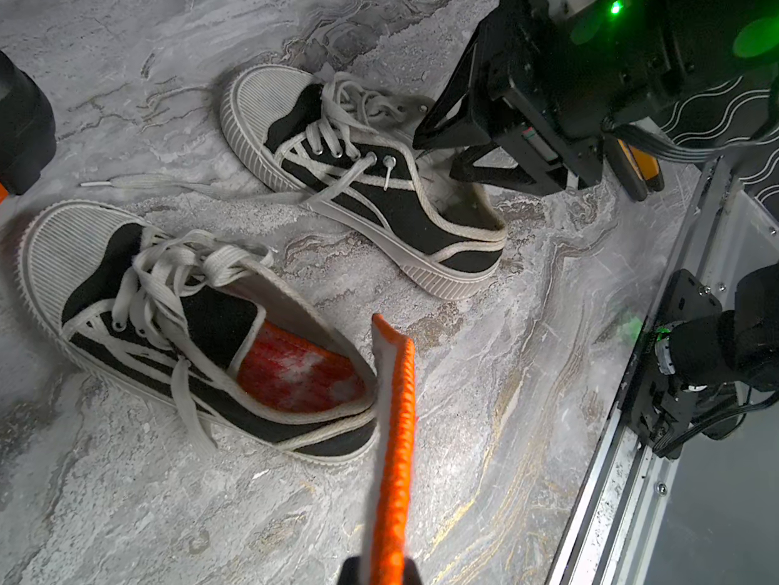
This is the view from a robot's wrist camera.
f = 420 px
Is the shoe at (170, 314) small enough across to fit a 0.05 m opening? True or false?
false
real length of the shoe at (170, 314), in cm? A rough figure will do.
23
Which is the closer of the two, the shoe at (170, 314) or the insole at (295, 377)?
shoe
